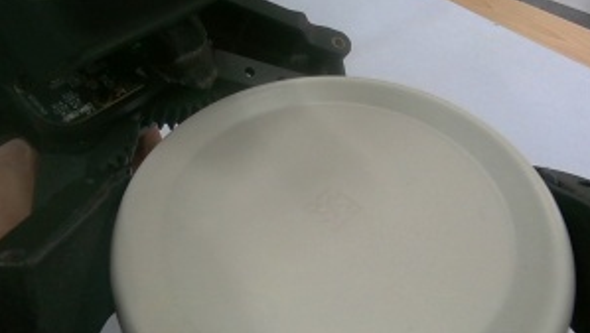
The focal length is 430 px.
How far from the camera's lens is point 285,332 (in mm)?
62

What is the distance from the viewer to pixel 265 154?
86 millimetres

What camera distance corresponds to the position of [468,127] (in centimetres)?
9.2

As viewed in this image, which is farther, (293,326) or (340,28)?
(340,28)

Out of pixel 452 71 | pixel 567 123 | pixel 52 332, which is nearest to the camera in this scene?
pixel 52 332

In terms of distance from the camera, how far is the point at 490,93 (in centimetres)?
35.6

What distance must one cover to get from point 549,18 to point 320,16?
24.9 centimetres

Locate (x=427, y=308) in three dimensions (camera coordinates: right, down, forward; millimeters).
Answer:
(20, 21, 65)

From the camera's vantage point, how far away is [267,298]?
0.066 m

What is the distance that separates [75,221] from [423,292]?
0.055 meters

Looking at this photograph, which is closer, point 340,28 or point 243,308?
point 243,308

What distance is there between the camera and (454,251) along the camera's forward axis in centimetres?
7.2

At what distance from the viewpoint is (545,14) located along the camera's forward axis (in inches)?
18.62

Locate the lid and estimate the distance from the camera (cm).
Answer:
[344,241], 7.3 cm

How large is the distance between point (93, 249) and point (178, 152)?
0.079ft

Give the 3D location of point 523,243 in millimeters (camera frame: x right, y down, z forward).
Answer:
(38, 13, 72)

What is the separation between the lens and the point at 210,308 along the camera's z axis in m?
0.065
